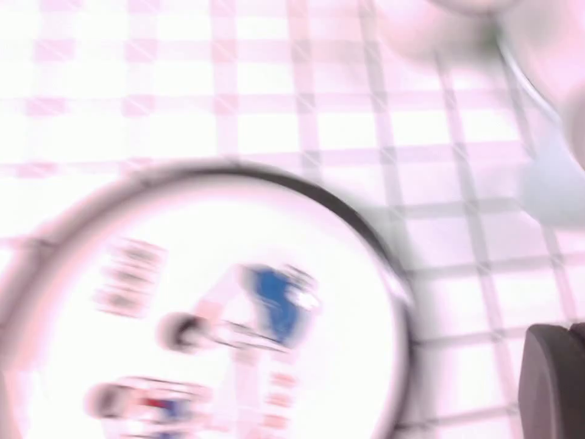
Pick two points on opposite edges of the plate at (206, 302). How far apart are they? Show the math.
True size ≈ 19.4 cm
Opposite edges: (3, 302), (410, 302)
Size in the image = 410 - 3 = 407 px
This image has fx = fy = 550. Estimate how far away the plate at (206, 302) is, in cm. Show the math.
Depth = focal length · true size / size in the image = 550 · 19.4 / 407 = 26.2 cm
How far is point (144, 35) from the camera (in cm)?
34.2
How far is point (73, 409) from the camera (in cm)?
24.2
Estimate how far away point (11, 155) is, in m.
0.291
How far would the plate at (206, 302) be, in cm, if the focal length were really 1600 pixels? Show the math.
Depth = focal length · true size / size in the image = 1600 · 19.4 / 407 = 76.3 cm
